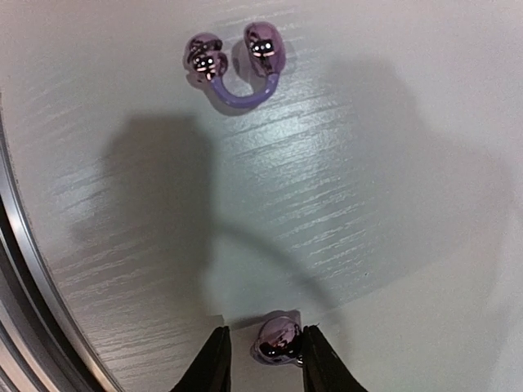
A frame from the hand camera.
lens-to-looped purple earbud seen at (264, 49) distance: 7.3 cm
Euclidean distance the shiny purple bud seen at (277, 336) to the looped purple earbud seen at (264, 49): 9.7 cm
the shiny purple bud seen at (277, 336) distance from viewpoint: 9.5 cm
